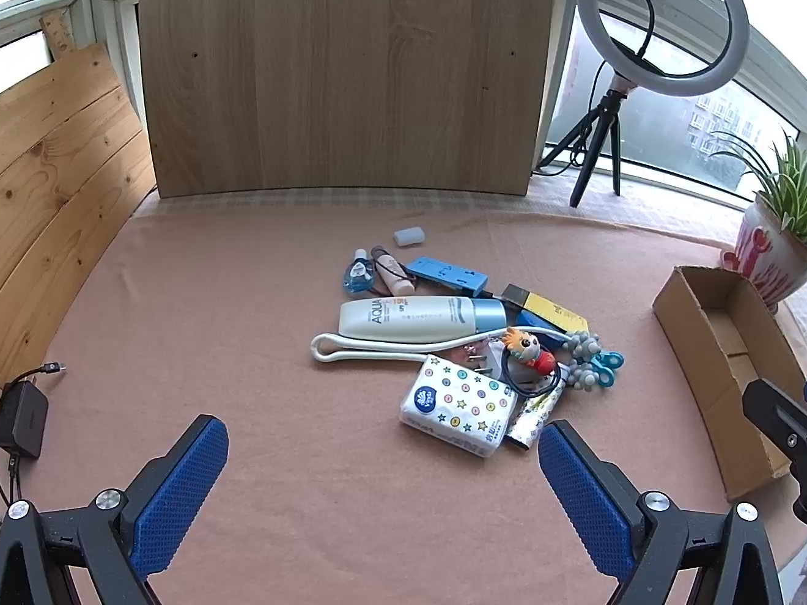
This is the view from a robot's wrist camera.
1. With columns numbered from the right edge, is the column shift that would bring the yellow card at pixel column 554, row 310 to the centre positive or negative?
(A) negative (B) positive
(B) positive
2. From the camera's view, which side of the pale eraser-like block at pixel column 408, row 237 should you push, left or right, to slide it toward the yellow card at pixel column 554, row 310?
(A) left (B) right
(A) left
